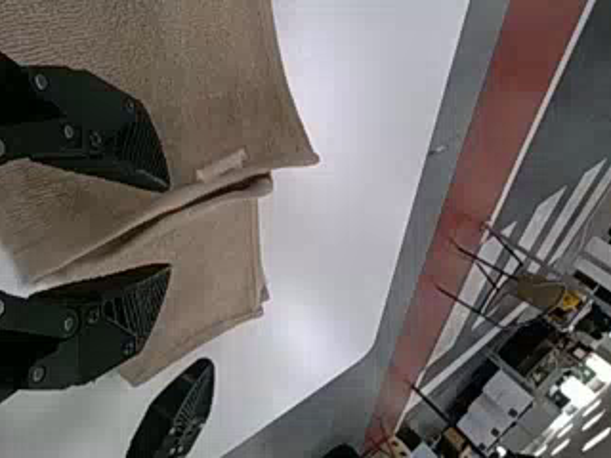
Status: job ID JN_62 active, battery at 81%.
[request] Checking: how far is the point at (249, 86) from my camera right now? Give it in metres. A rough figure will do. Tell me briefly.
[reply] 0.3 metres or so.
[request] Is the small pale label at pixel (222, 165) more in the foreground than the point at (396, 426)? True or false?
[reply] True.
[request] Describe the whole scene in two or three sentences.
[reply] Black gripper fingers are close to brown towel fabric lying on a white table. Beyond the table is a grey floor with a wide red stripe and white lines. In the background there are metal legs, boxes and bright lights in what looks like a cluttered workspace.
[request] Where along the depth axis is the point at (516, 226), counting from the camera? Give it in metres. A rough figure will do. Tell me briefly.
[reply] 4.1 metres, roughly.
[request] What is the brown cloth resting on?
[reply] The brown cloth is resting on a white table.
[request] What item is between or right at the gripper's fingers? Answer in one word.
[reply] Towel
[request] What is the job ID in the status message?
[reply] The job ID is JN_62.
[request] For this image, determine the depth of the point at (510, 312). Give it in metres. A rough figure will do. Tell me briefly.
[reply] I'd estimate 6.2 metres.
